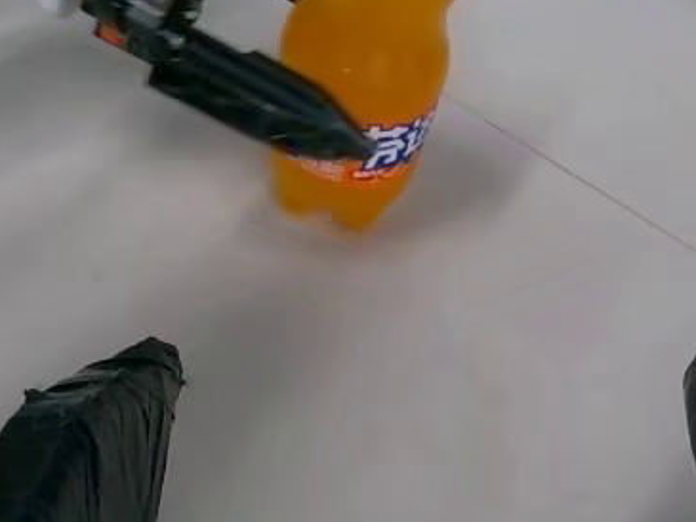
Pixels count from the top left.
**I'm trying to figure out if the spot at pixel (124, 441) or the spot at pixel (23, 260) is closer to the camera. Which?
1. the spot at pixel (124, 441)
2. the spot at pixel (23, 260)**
1. the spot at pixel (124, 441)

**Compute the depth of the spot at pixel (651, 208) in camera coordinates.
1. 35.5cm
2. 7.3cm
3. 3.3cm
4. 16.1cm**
1. 35.5cm

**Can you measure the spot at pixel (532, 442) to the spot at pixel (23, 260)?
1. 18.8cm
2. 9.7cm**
1. 18.8cm

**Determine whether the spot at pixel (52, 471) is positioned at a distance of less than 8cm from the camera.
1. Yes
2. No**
1. Yes

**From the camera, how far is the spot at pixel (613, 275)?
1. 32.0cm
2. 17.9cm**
1. 32.0cm

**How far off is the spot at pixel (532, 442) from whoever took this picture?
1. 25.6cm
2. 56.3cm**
1. 25.6cm

